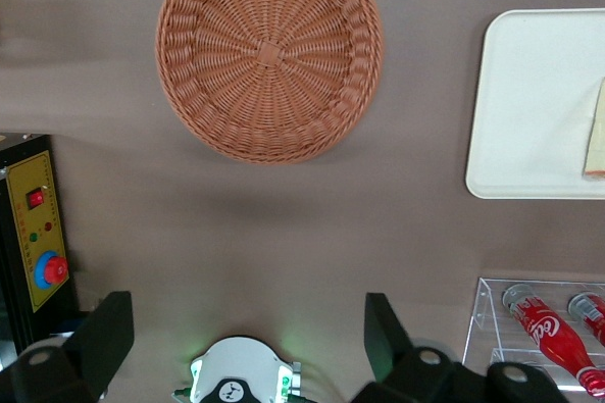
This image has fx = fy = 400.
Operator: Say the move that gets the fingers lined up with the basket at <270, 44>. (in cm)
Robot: right: 0.0, up: 16.1
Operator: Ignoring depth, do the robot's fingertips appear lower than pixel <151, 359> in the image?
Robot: no
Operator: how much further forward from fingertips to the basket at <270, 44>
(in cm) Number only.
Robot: 41.0
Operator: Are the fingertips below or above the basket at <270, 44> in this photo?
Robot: below
